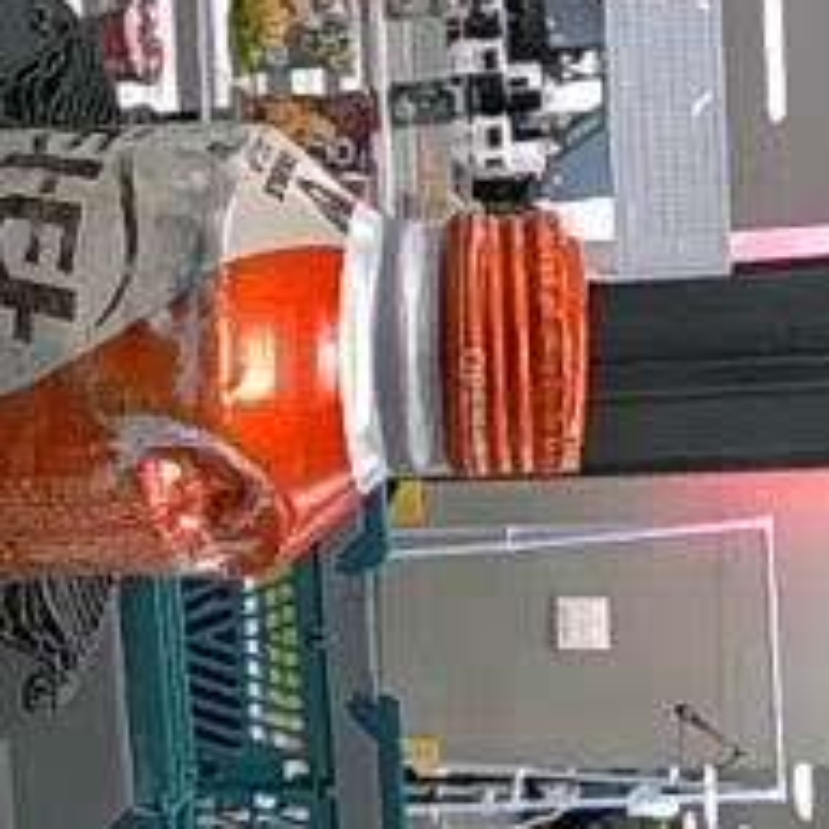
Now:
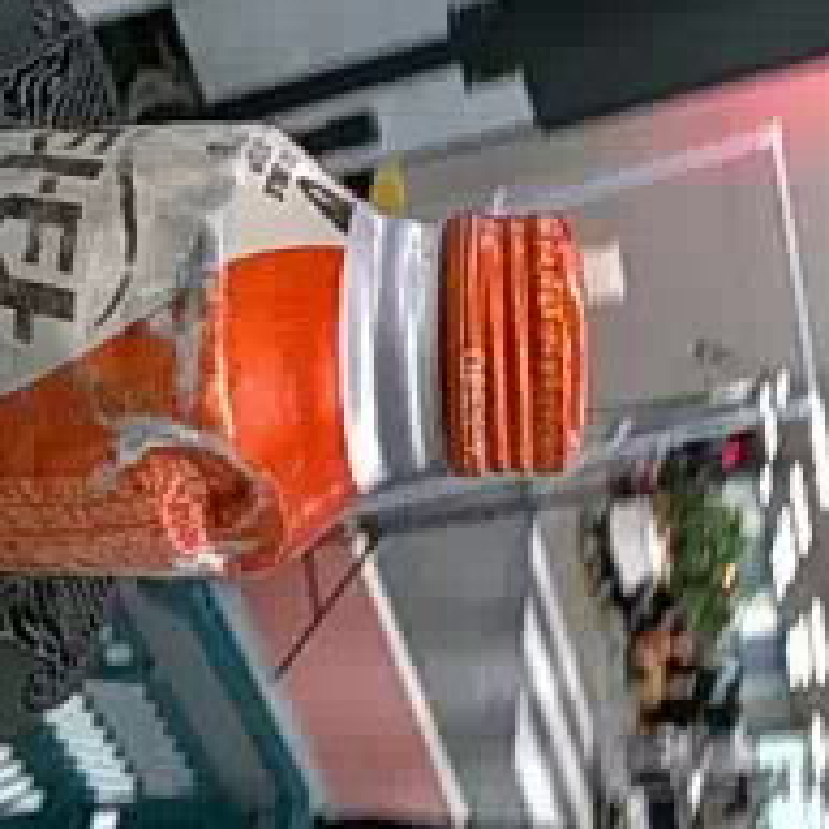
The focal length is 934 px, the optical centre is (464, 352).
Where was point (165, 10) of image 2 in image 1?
hidden
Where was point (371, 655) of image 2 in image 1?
out of view
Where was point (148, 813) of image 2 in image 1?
out of view
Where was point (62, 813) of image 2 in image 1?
out of view
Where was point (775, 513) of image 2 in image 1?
out of view
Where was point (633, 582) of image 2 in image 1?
out of view
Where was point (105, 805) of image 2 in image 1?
out of view
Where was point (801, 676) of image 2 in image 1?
out of view
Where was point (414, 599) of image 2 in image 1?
out of view
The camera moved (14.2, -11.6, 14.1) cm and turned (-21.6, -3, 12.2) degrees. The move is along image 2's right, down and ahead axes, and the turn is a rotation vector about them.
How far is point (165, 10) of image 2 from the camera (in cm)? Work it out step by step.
Match in image 1: hidden, so can't triangulate
Estimated depth: about 209.8 cm
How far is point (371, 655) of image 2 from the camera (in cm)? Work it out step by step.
Match in image 1: out of view, so can't triangulate
Estimated depth: about 394.1 cm
